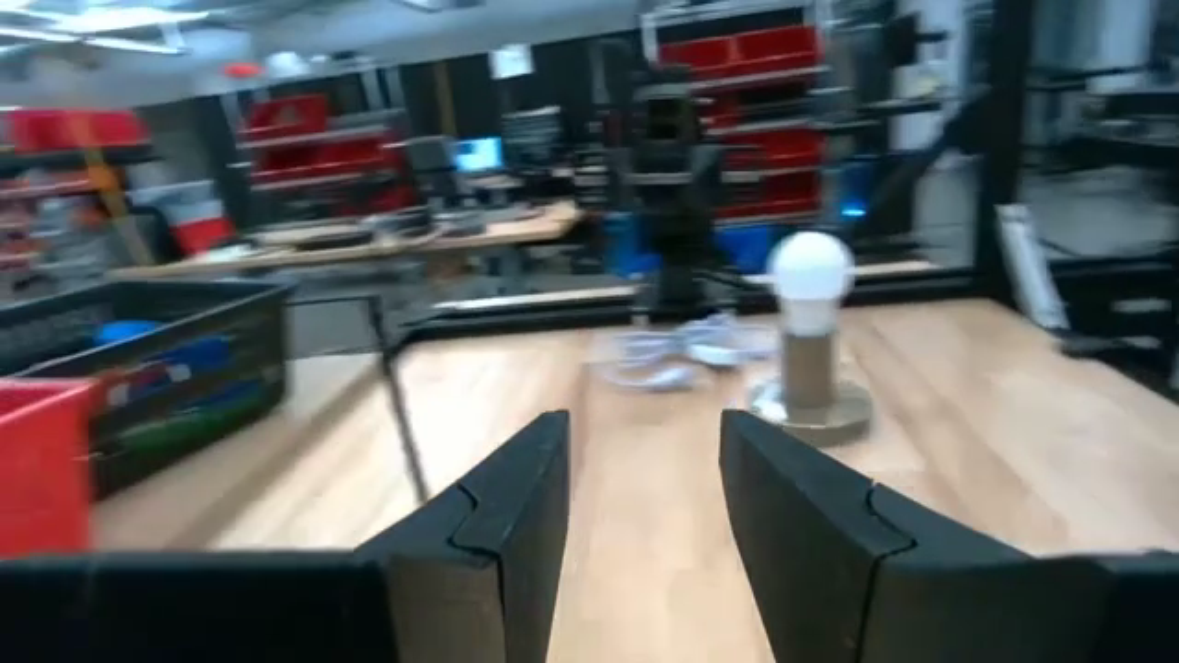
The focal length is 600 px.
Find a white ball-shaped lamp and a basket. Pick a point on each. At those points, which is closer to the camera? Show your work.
White ball-shaped lamp: at (813, 264), depth ≈ 43.4 cm
Basket: at (43, 404), depth ≈ 31.4 cm
Comparison: 31.4 < 43.4
Closer to the camera: basket
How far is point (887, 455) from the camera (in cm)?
42.9
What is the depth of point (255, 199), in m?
5.05
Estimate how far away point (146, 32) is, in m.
4.78
